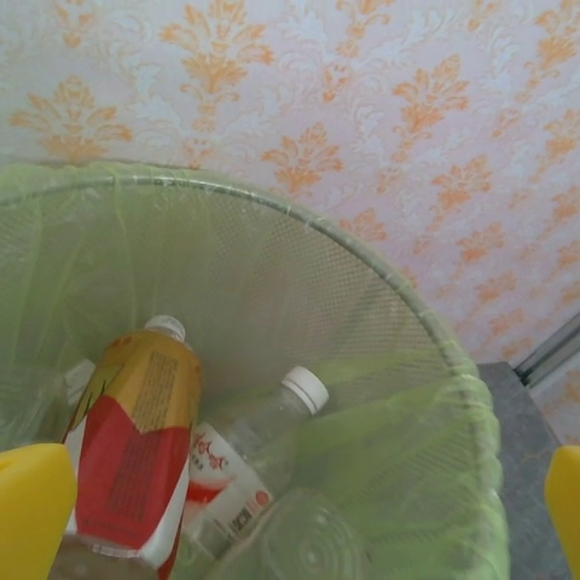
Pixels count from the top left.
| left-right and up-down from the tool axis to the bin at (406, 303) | Right by 0.054 m, down by 0.051 m |
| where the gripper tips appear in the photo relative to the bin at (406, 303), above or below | Below |
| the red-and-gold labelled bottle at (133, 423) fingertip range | 0.168 m |
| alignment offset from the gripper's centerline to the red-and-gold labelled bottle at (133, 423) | Left by 0.087 m, down by 0.090 m |
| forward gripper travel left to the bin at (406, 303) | 0.170 m |
